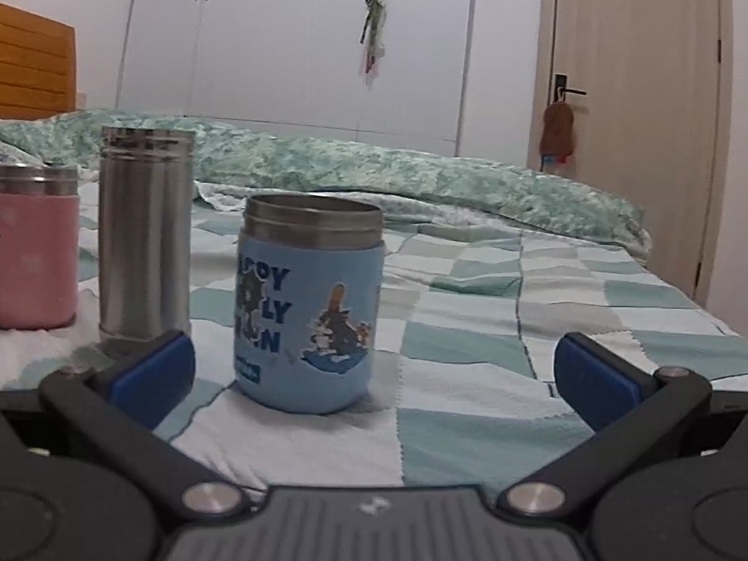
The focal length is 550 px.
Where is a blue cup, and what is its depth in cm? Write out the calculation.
Pixel: (309, 301)
Edge pixels: (235, 296), (378, 312)
Size in pixels = sqrt((378 - 235)**2 + (312 - 296)**2) = 144 px
True size ~ 7.7 cm
Distance from the camera = focal length * true size / size in pixels = 550 * 7.7 / 144 = 29.4 cm
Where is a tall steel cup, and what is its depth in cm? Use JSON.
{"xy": [146, 238], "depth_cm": 31.2}
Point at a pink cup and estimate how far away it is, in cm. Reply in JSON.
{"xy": [29, 249], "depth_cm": 31.6}
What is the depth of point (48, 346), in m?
0.29
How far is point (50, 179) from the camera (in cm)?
32.8
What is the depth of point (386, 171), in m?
1.20
